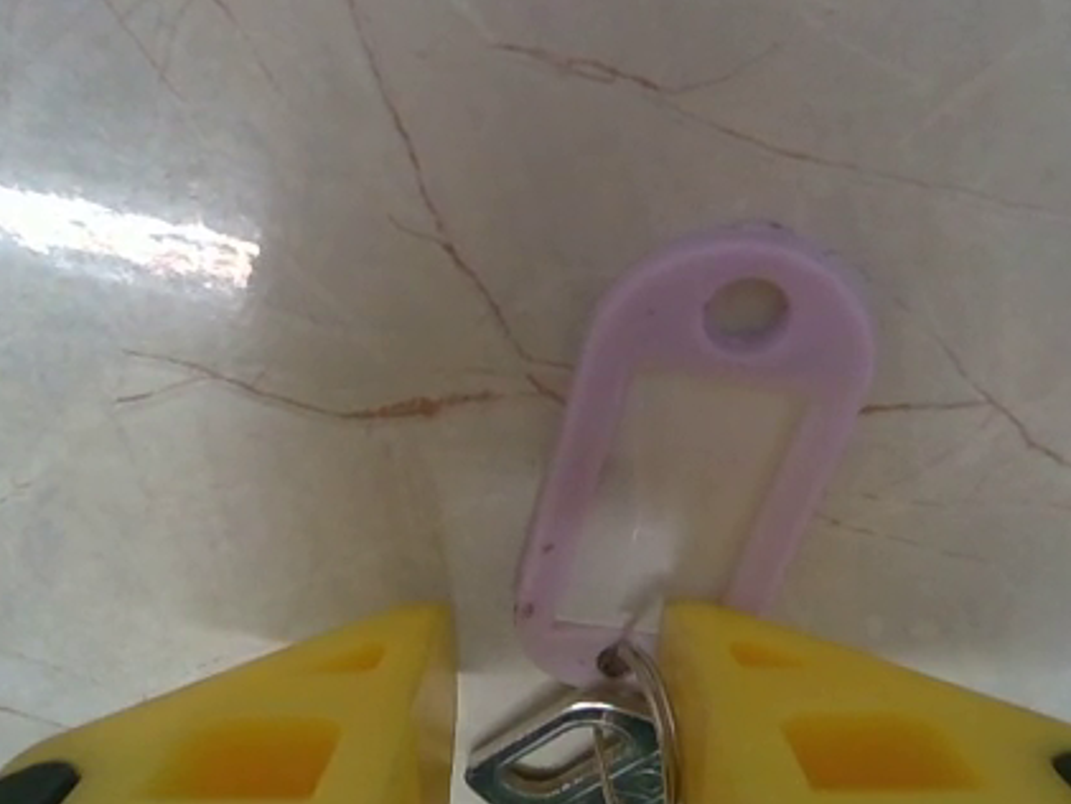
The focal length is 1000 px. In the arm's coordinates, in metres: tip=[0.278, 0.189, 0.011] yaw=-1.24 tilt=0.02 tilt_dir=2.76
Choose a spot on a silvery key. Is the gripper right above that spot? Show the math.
Silvery key: at (566, 784)
Where the gripper would land: (556, 644)
Error right in the image ≈ 0.002 m
Error up in the image ≈ -0.020 m
Image right, in the arm's axes = (cos(yaw), sin(yaw)) = (cos(-1.24), sin(-1.24)) = (0.325, -0.946)
Image up, in the arm's axes = (-sin(yaw), cos(yaw)) = (0.946, 0.325)
Move = error right * image right + error up * image up = 0.002 * (0.325, -0.946) + (-0.020) * (0.946, 0.325) = (-0.018, -0.008) m
Goal = tip + move = (0.278, 0.189) + (-0.018, -0.008) = (0.260, 0.181) m
Length of the move = sqrt((-0.018)^2 + (-0.008)^2) = 0.01970 m
Lined up (within 0.02 m)? 0.01970 < 0.02, so yes
